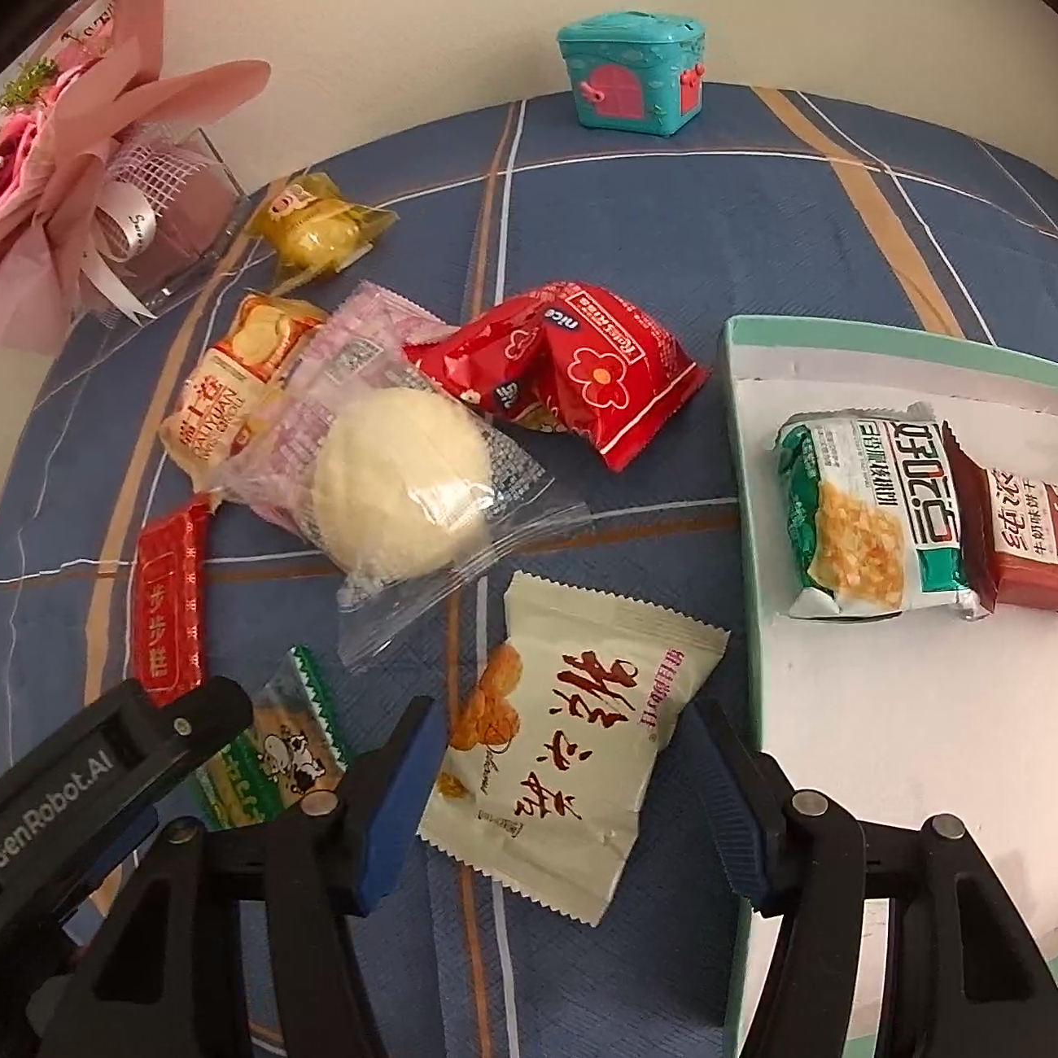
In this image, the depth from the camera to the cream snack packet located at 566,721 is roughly 12.4 cm.
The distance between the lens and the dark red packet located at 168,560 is 17.1 cm.
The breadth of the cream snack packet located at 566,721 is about 5.2 cm.
